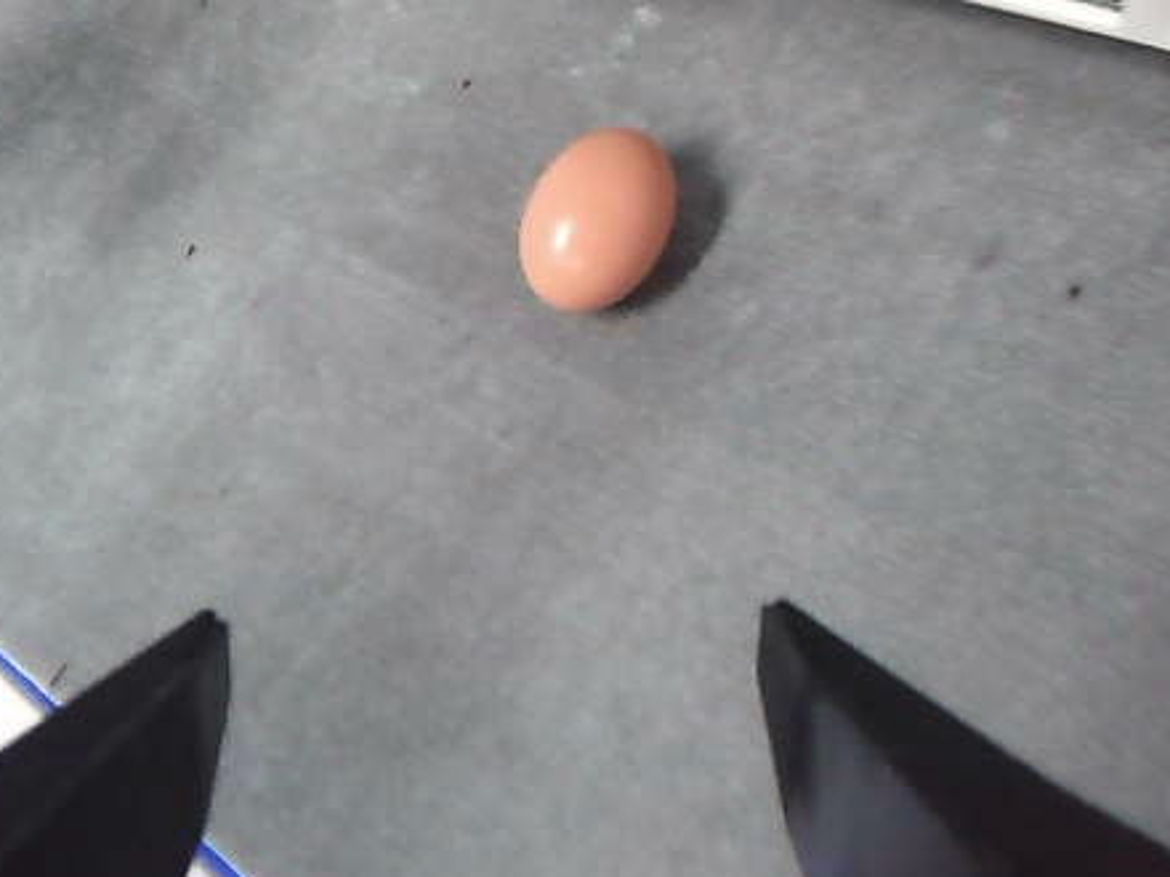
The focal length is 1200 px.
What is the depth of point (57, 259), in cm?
48.0
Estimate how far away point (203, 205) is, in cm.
46.1
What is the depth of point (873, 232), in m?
0.35
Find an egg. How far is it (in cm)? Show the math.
Pixel: (596, 219)
Edge pixels: (555, 307), (643, 131)
Apparent span = √((643 − 555)² + (307 − 131)²) = 197 px
Actual span ≈ 5.9 cm
Depth = focal length × actual span ÷ apparent span = 1200 × 5.9 ÷ 197 = 35.9 cm
